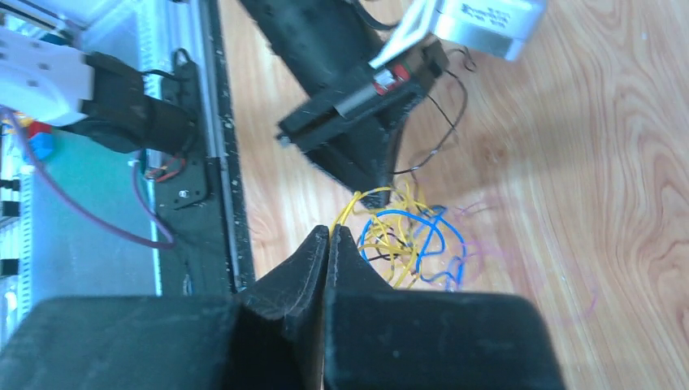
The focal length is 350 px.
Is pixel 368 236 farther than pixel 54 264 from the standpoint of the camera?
No

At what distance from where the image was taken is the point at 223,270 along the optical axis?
0.42m

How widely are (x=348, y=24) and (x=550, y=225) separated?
0.21 metres

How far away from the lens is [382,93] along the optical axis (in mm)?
180

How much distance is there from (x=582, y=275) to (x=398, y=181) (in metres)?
0.16

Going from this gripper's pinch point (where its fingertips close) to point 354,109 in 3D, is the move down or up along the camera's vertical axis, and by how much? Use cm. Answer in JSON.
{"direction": "up", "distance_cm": 6.4}

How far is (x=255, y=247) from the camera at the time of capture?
1.318ft

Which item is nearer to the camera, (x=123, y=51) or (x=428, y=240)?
(x=428, y=240)

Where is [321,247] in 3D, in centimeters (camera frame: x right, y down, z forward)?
(-0.6, 1.8, 11.5)

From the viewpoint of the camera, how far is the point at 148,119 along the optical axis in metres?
0.39

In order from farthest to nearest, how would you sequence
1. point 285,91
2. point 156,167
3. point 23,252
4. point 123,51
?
1. point 23,252
2. point 123,51
3. point 156,167
4. point 285,91

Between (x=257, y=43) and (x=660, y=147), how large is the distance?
0.41 m

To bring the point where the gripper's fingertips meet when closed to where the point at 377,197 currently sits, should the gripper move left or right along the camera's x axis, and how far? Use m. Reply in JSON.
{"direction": "right", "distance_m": 0.033}

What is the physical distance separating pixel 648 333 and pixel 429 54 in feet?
0.79

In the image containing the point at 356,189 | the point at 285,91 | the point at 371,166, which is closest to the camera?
the point at 371,166

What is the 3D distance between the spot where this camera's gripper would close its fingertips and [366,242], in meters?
0.19

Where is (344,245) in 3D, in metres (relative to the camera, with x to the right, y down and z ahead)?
(0.001, 0.017, 0.116)

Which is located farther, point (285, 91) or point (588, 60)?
point (285, 91)

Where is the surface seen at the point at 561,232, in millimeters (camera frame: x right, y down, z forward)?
(170, 31, 267)

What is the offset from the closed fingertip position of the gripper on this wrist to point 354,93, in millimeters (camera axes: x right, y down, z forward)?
(13, -71, 36)

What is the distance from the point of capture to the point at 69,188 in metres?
0.59

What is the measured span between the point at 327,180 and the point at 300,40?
0.19 meters

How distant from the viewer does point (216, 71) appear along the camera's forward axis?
0.49 metres

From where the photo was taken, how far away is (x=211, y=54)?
491mm

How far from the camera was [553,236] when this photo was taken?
269 mm

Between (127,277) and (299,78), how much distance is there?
44.5 cm

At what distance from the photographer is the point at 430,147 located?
321 mm
